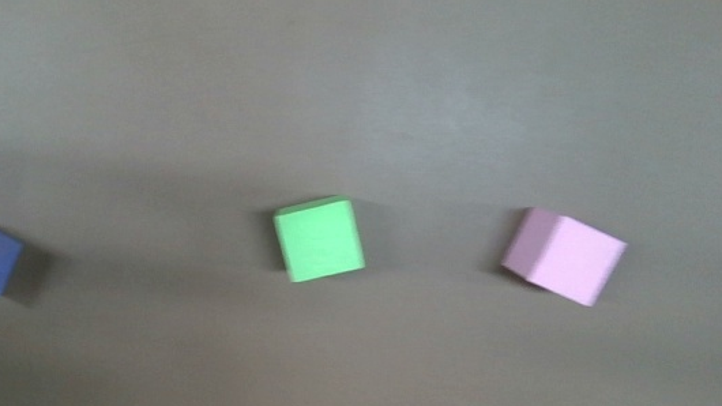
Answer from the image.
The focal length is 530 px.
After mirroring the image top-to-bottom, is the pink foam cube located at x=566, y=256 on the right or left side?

right

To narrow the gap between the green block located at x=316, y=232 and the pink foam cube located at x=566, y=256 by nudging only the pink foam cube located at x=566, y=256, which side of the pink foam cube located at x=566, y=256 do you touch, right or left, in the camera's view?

right

